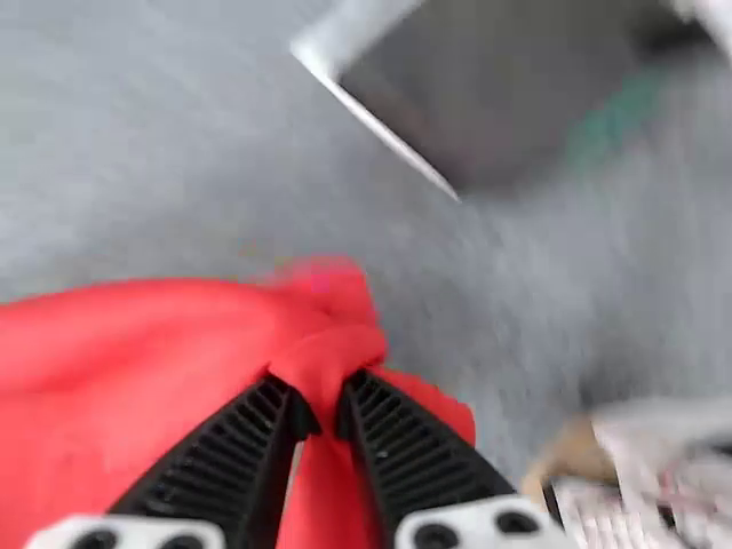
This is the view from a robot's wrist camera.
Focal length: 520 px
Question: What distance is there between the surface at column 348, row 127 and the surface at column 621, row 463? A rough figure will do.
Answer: 26 centimetres.

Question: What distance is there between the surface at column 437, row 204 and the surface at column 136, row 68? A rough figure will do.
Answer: 23 centimetres.

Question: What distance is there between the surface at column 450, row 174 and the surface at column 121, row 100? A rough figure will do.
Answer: 22 centimetres.

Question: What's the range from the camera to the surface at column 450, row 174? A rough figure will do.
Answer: 32 centimetres.

